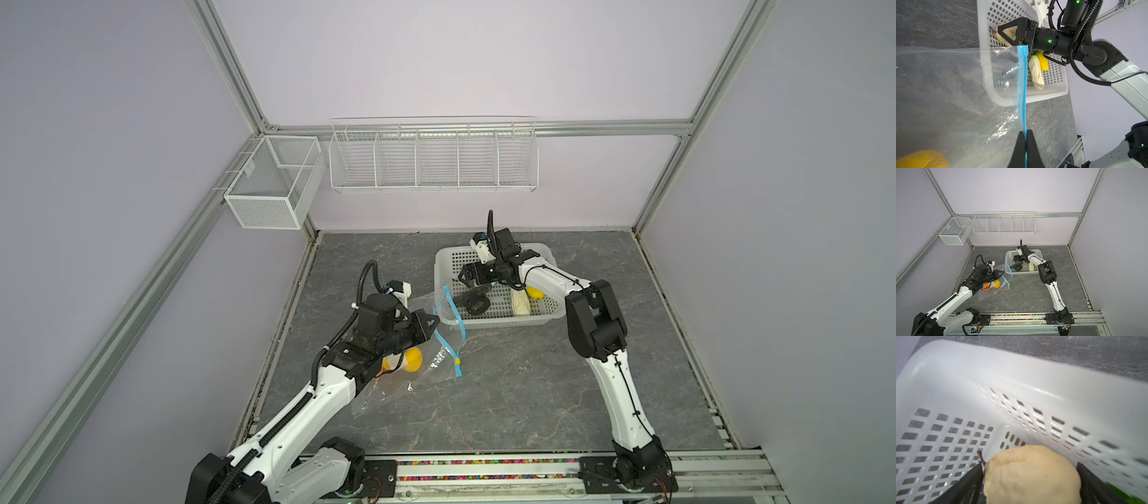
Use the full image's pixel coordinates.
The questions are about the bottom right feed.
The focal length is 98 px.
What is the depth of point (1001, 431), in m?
0.147
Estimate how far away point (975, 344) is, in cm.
22.9
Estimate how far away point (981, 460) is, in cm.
13.0
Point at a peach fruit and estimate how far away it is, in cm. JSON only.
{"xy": [1030, 477], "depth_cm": 6.9}
